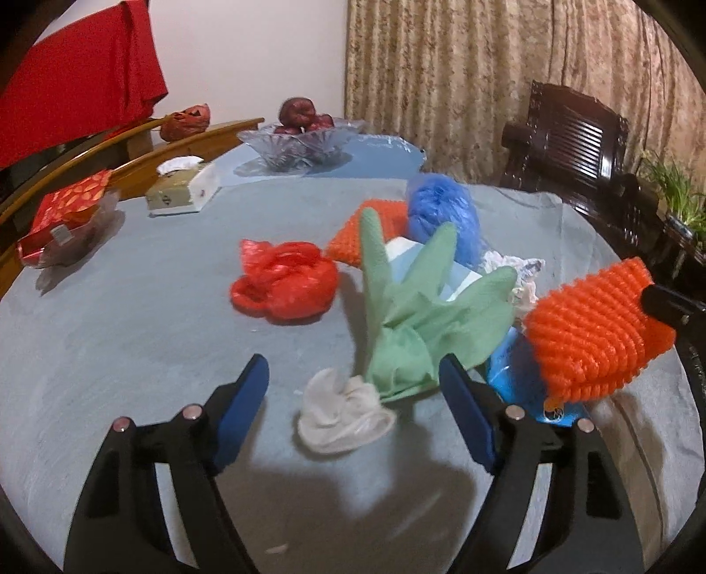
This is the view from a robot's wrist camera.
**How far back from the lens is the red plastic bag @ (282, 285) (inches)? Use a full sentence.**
Seen from the camera, the red plastic bag @ (282, 285) lies at a depth of 7.1 in.

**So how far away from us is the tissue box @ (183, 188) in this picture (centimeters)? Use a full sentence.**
Measured from the camera, the tissue box @ (183, 188) is 33.7 cm away.

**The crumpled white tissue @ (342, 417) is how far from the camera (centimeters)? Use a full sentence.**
Along the camera's viewing axis, the crumpled white tissue @ (342, 417) is 10.9 cm out.

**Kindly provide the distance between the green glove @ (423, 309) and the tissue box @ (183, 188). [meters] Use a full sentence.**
Taking depth into account, the green glove @ (423, 309) and the tissue box @ (183, 188) are 0.395 m apart.

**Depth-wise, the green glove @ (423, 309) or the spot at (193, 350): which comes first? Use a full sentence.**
Comparing how far the green glove @ (423, 309) and the spot at (193, 350) are from the camera, the nearer is the green glove @ (423, 309).

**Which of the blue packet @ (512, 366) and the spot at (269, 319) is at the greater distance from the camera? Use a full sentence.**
Between the spot at (269, 319) and the blue packet @ (512, 366), the one that lies farther from the camera is the spot at (269, 319).

